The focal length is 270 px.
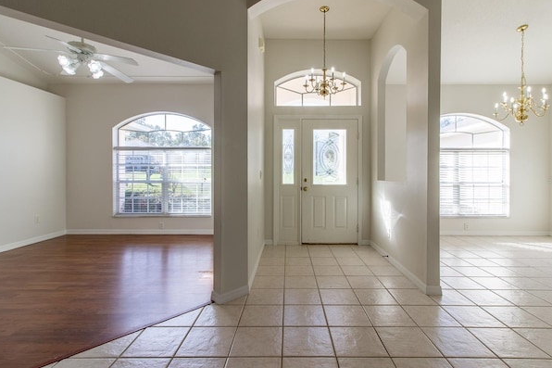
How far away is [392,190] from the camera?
151 inches

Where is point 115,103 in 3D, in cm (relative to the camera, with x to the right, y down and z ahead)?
(-331, -167, 575)

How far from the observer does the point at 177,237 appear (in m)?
5.54

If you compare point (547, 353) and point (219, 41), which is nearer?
point (547, 353)

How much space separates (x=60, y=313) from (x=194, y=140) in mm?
3981

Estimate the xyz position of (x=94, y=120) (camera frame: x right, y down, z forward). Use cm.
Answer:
(-373, -133, 576)

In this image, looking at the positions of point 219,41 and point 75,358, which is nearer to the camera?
point 75,358

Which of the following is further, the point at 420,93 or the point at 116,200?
the point at 116,200

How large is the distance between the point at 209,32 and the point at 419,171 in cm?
261

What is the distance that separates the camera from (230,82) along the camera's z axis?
8.93 feet

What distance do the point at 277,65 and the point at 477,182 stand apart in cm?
478

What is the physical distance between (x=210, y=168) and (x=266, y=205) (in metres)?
1.69

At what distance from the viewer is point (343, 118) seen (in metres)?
4.86

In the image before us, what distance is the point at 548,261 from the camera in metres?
3.85

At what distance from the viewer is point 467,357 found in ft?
6.09

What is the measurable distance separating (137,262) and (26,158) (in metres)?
3.06

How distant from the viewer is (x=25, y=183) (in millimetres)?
4983

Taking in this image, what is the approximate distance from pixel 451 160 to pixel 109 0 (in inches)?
247

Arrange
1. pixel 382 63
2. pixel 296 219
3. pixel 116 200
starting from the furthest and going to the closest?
pixel 116 200, pixel 296 219, pixel 382 63

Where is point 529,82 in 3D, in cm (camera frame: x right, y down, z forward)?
(510, -205, 532)

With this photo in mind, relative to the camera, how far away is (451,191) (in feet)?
18.7

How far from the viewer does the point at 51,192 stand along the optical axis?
5469mm

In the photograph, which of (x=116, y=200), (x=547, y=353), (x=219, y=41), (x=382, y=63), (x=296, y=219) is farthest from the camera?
(x=116, y=200)
